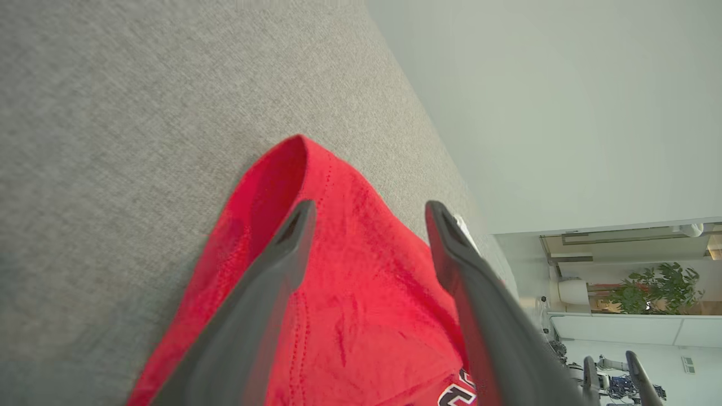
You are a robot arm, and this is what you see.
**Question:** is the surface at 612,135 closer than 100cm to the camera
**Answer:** yep

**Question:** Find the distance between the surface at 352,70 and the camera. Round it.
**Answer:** I'd estimate 21cm.

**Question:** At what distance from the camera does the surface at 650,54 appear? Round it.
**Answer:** Approximately 40cm.

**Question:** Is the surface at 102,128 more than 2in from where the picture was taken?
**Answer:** yep

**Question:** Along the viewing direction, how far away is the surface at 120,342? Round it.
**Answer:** Roughly 9cm from the viewpoint.

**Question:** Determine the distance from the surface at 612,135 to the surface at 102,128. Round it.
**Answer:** About 74cm, straight-line.

